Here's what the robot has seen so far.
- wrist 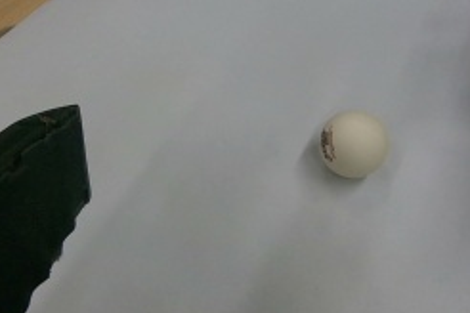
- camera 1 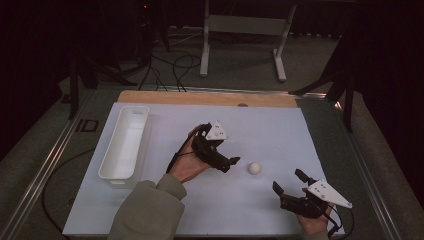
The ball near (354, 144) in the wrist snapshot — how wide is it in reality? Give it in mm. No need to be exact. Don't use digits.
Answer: thirty-nine millimetres
